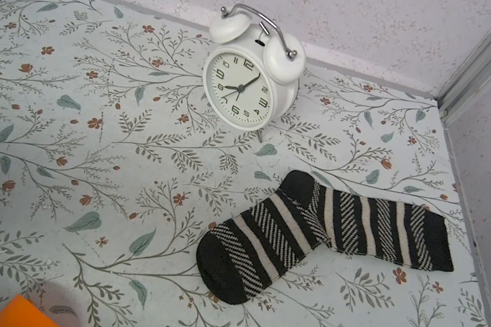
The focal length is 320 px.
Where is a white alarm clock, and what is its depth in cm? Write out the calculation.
Location: (254, 67)
Endpoints: (208, 58), (298, 82)
Size in pixels = √((298 − 208)² + (82 − 58)²) = 93 px
True size ≈ 11.0 cm
Depth = focal length × true size / size in pixels = 320 × 11.0 / 93 = 37.8 cm
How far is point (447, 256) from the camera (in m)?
0.38
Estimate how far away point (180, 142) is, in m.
0.40
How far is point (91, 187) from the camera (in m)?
0.35
